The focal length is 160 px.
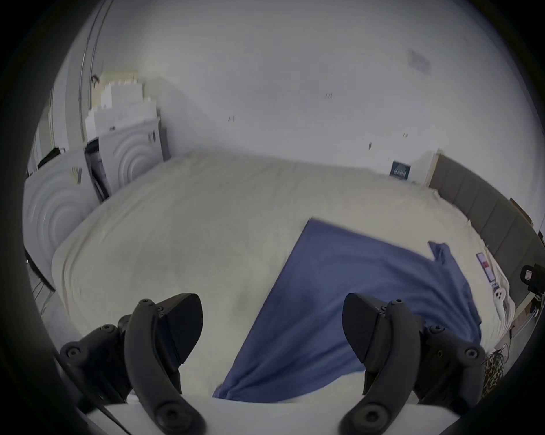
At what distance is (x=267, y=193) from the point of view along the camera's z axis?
592 millimetres

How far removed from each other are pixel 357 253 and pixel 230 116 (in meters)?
1.129

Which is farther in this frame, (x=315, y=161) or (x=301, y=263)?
(x=315, y=161)

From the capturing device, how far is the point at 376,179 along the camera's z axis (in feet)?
2.746

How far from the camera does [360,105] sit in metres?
0.798

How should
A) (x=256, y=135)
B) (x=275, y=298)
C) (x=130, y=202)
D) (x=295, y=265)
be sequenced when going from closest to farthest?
1. (x=275, y=298)
2. (x=295, y=265)
3. (x=130, y=202)
4. (x=256, y=135)

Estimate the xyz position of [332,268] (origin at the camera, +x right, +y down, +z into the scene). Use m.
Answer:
(0.134, 0.114, 0.337)

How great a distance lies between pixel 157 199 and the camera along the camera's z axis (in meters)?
0.543

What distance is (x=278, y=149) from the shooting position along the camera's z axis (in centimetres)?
107.0

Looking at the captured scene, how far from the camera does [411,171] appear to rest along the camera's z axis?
0.942m

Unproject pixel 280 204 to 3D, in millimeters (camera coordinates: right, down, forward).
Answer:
(25, -45, 541)

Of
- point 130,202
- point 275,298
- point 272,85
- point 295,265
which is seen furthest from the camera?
point 272,85

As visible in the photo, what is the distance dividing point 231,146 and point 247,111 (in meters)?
0.284

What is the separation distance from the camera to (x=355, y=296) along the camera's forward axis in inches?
3.61

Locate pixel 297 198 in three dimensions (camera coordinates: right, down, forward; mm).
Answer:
(89, -69, 577)

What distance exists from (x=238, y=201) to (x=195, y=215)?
0.149 m

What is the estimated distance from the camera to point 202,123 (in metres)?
1.030

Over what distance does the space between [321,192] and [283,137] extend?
59.6cm

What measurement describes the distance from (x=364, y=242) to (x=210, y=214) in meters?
0.455

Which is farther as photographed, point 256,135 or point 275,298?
point 256,135

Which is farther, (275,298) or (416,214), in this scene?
(416,214)

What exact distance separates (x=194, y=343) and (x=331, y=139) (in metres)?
1.165

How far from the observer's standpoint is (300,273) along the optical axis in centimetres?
32.7
